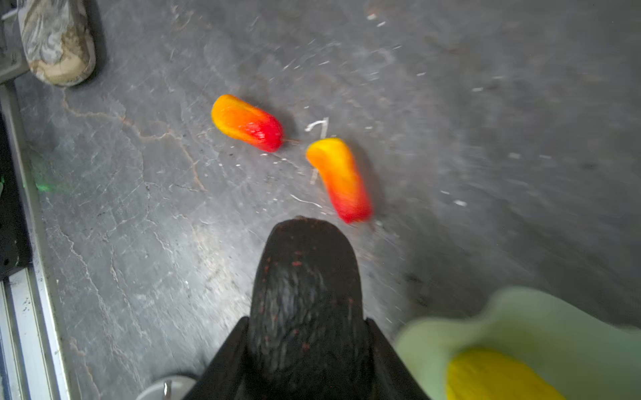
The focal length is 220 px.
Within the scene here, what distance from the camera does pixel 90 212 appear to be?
25.0 cm

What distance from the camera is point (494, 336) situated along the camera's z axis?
0.195m

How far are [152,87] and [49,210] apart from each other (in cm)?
17.5

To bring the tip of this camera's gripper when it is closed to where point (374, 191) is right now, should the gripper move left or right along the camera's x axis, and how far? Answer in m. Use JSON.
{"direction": "right", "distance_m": 0.065}

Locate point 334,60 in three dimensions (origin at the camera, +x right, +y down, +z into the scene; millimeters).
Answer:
(27, -145, 251)

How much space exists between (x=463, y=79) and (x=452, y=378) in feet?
0.862

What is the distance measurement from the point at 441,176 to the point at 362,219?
94mm

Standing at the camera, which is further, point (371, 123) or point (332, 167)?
point (371, 123)

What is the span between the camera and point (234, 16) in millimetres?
274

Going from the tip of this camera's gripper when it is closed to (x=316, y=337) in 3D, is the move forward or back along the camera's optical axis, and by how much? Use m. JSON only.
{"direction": "back", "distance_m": 0.030}

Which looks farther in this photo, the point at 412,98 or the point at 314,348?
the point at 412,98

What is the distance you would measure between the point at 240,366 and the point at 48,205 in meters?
0.342

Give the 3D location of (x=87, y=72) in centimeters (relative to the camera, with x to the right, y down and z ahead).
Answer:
(-26.1, -13.9, 26.4)

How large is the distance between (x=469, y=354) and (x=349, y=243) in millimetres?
192

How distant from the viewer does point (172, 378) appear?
0.208 metres

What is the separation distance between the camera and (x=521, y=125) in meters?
0.222

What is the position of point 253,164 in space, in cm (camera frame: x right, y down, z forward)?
(-6.0, -3.4, 24.0)

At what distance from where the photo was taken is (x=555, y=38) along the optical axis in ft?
0.763

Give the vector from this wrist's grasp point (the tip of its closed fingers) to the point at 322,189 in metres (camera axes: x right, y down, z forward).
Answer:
(0.013, -0.059, 0.134)

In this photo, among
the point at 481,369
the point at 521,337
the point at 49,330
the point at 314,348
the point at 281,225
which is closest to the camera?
the point at 314,348

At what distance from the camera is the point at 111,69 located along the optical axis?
0.279 meters

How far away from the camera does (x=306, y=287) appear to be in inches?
2.67

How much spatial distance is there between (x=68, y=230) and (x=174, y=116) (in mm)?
165

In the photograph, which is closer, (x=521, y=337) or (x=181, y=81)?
(x=521, y=337)

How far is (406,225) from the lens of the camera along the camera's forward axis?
21.6cm

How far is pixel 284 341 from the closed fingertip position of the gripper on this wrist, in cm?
3.3

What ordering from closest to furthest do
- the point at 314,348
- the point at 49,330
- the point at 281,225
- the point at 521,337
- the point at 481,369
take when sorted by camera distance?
the point at 314,348, the point at 281,225, the point at 481,369, the point at 521,337, the point at 49,330
